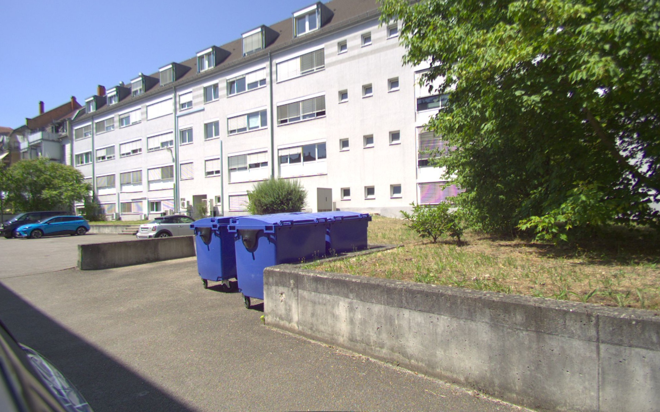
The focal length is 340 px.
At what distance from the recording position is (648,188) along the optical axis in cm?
513

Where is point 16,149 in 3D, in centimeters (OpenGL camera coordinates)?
(-4662, 820, -5180)

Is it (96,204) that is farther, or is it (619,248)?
(96,204)

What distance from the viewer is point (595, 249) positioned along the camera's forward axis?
4957mm

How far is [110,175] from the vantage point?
124ft

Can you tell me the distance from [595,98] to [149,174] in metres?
36.1

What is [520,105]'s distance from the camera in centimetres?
449

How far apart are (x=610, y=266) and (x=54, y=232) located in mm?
30745

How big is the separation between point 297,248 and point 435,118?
303cm

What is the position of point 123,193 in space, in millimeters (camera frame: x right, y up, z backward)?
(-21400, 1195, -36537)

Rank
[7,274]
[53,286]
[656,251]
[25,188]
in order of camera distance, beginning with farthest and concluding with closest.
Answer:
[25,188], [7,274], [53,286], [656,251]

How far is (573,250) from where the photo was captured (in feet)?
16.4

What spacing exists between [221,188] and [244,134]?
4.84 metres

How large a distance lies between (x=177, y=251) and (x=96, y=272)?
2.39 m

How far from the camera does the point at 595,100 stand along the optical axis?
3642 millimetres

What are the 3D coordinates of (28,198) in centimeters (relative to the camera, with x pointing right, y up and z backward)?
(-3255, 64, -3760)

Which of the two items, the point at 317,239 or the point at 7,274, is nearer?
the point at 317,239

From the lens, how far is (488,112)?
495 centimetres

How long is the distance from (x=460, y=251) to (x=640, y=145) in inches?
174

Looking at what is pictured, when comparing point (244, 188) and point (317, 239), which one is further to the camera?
point (244, 188)

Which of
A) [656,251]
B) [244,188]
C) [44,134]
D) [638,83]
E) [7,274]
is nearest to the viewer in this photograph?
[638,83]

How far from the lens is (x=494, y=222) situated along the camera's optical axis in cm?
797

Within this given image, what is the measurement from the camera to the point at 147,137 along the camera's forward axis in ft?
111
